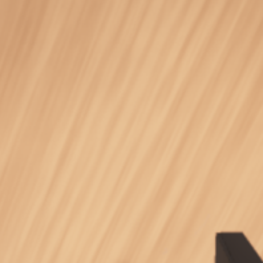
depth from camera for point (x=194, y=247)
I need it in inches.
7.7 inches
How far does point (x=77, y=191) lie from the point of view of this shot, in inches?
7.2 inches
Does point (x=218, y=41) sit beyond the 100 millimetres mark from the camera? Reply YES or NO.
YES
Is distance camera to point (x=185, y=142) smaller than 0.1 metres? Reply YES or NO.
NO
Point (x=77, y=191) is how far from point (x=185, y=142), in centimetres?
4.2 centimetres
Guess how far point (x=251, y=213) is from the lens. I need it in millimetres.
193 millimetres
